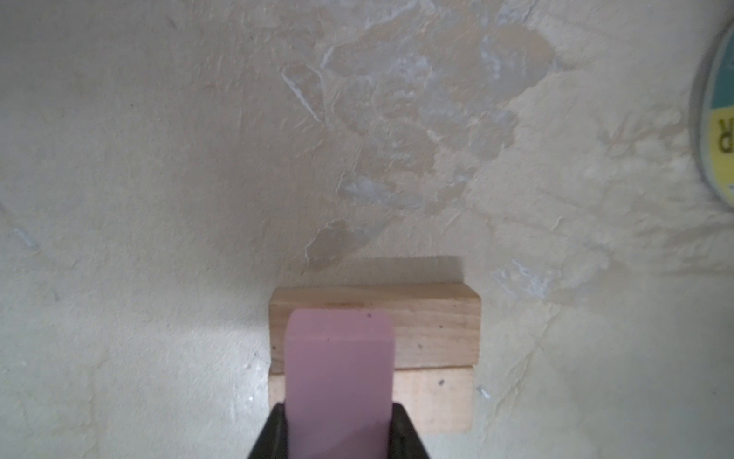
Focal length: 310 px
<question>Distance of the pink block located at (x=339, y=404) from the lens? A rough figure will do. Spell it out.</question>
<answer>eighty-five millimetres</answer>
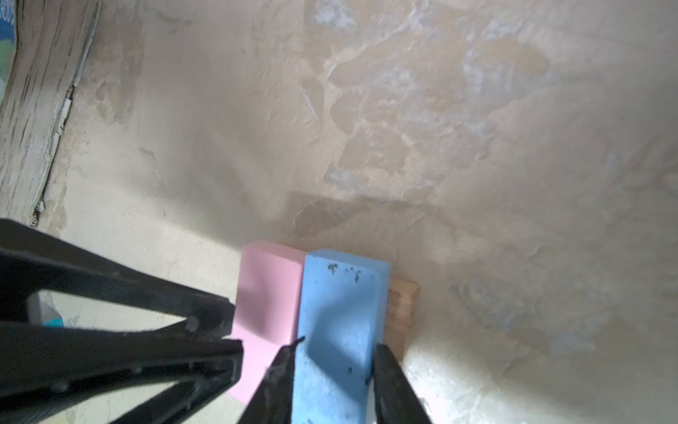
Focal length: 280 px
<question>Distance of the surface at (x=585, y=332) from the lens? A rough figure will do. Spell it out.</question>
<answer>ninety-six millimetres</answer>
